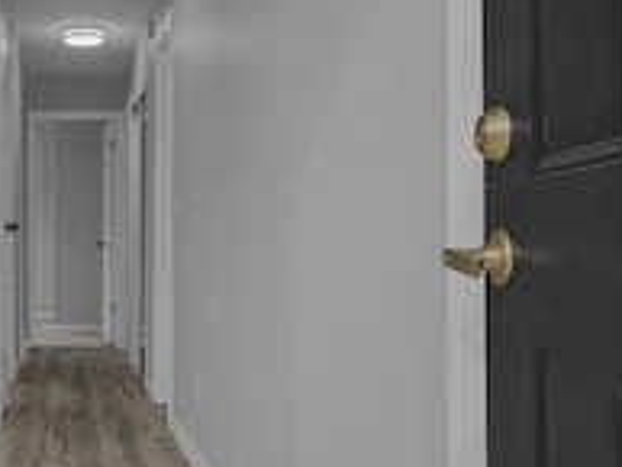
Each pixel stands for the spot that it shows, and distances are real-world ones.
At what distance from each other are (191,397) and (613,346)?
3358mm

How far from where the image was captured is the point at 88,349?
816 centimetres

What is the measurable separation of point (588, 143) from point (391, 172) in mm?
741

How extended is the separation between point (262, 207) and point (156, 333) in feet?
9.95

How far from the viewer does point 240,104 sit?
119 inches

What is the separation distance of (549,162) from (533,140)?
0.13 ft

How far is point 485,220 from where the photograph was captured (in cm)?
119

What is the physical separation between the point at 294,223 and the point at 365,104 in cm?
58

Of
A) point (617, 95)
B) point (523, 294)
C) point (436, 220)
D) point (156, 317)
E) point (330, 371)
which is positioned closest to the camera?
point (617, 95)

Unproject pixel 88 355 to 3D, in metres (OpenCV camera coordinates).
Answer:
(-1.83, 1.01, 7.70)

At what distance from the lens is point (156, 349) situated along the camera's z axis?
5.57m

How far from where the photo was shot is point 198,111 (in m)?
3.91

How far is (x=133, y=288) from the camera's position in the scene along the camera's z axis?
7.09 meters

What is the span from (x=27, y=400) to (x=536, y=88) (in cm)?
493

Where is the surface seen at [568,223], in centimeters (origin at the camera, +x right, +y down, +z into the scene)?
(21, -1, 93)

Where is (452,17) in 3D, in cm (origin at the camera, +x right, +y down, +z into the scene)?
(17, -28, 135)

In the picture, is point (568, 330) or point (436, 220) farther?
point (436, 220)

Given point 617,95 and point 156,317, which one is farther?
point 156,317

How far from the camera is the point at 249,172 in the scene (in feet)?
9.35

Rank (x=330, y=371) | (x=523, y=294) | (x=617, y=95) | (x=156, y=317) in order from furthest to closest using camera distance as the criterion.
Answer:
(x=156, y=317) → (x=330, y=371) → (x=523, y=294) → (x=617, y=95)

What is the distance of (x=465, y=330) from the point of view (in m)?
1.32

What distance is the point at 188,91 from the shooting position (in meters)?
4.19

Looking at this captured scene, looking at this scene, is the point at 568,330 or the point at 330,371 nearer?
the point at 568,330
